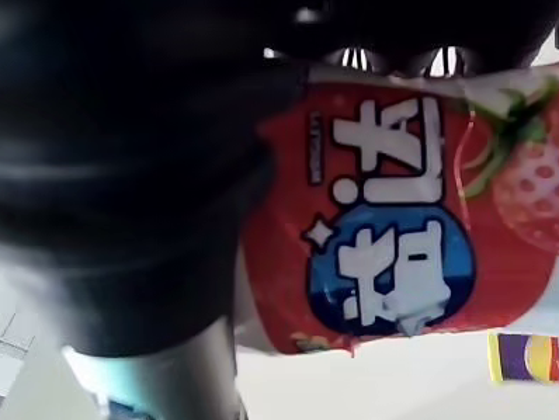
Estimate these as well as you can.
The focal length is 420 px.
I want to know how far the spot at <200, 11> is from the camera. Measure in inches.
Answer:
~2.1 in
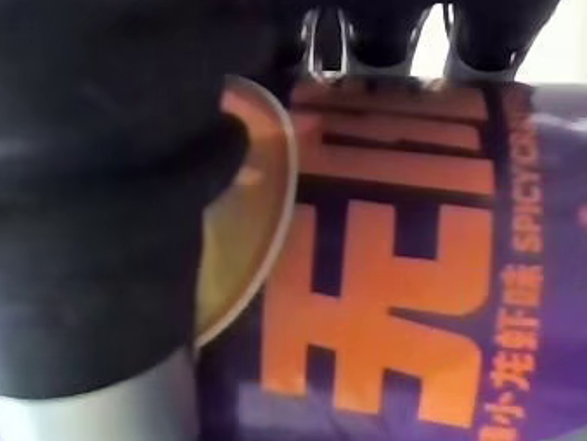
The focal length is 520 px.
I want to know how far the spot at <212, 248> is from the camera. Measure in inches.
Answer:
~3.1 in
